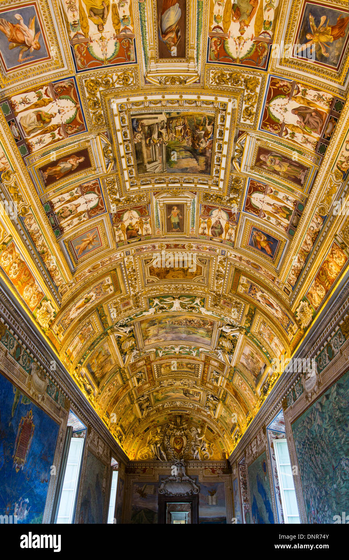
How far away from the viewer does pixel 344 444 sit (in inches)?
343

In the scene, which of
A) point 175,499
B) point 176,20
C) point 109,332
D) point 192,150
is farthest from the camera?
point 175,499

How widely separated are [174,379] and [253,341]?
945 centimetres

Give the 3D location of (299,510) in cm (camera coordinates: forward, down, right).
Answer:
(1180, 714, 388)

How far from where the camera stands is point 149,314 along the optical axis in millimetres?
17969

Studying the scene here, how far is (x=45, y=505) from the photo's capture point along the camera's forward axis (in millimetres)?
11523

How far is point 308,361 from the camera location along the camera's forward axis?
38.4 ft

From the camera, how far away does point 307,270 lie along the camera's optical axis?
1138cm

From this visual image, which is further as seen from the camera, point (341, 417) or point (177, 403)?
point (177, 403)

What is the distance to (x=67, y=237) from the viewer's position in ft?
39.4

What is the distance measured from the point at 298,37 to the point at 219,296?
33.7 feet

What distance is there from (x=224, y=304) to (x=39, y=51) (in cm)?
1161

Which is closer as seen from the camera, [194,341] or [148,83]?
[148,83]

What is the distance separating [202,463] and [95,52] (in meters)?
26.7

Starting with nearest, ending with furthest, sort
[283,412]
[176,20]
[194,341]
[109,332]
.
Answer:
[176,20] → [283,412] → [109,332] → [194,341]

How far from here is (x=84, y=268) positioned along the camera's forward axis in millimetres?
13352

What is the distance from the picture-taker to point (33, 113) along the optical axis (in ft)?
28.8

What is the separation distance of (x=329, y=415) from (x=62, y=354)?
9.10m

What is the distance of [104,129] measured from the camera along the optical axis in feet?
33.1

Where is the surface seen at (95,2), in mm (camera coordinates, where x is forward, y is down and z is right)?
(7582, -5528, -1578)

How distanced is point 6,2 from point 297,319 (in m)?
11.3

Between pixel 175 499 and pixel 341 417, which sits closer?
pixel 341 417
